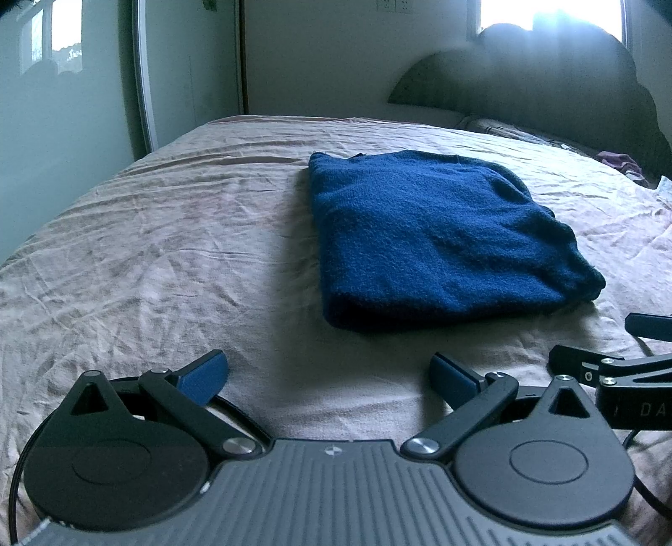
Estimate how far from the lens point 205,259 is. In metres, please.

roughly 0.210 metres

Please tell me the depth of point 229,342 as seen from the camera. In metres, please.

roughly 0.155 metres

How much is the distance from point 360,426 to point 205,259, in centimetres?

roughly 15.6 centimetres

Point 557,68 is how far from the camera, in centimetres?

roughly 99.6 centimetres

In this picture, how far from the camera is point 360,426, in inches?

roughly 4.7 inches

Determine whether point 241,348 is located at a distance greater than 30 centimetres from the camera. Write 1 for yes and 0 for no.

0

